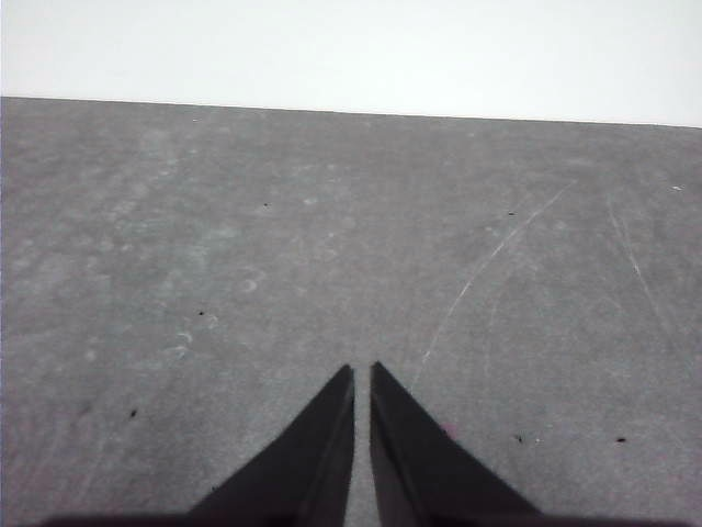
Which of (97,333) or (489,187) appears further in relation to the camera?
(489,187)

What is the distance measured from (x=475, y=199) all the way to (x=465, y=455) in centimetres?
44.3

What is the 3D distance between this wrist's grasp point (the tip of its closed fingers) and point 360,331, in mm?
203

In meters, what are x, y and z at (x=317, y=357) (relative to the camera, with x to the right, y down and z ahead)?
(-0.026, 0.059, 0.304)

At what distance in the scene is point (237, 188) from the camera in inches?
19.75

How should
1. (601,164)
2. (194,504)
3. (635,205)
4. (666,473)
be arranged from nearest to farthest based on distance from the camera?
(194,504) → (666,473) → (635,205) → (601,164)

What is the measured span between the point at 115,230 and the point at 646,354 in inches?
16.24

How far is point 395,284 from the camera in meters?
0.370

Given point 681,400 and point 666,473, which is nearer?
point 666,473

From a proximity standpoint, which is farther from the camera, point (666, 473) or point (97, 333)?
point (97, 333)

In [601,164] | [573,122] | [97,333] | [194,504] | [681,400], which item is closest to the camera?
[194,504]

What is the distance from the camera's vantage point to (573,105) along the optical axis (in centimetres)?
72.0

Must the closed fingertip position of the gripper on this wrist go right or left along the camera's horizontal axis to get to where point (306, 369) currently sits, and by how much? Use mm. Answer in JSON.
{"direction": "left", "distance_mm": 33}

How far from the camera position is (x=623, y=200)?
1.677ft

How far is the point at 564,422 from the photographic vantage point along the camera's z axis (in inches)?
10.61

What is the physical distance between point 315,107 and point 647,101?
0.479 meters

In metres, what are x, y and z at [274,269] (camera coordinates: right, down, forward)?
(-0.066, 0.006, 0.381)

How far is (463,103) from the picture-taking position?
2.382ft

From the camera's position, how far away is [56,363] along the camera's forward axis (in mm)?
289

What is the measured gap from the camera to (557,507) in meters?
0.228

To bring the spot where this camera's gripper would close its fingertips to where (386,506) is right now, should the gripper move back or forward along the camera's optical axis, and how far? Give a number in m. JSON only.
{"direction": "back", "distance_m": 0.025}

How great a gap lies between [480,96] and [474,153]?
0.154 meters

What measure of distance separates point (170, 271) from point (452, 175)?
32.1cm

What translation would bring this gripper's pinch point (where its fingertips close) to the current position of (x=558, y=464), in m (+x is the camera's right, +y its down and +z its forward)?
(0.098, 0.071, 0.124)

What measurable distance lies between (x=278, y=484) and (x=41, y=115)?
0.755m

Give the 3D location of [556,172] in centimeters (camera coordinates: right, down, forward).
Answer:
(22.6, -10.2, 56.9)

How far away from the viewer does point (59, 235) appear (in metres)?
0.410
